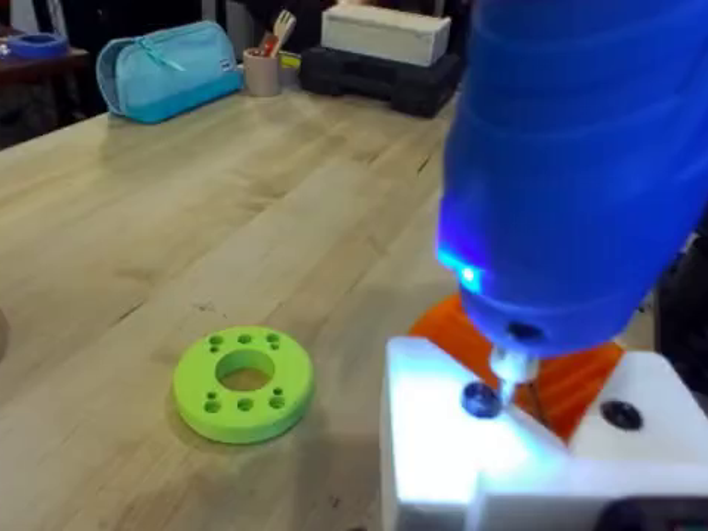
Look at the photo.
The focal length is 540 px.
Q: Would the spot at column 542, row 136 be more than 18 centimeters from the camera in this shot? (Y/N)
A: N.
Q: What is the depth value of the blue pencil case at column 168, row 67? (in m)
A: The blue pencil case at column 168, row 67 sits about 0.712 meters away.
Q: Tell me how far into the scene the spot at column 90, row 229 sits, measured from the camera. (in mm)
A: That's 509 millimeters.
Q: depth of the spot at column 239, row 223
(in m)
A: Roughly 0.537 meters.
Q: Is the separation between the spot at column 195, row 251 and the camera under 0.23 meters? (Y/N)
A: N.
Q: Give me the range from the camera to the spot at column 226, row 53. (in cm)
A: Around 80.8 centimeters.
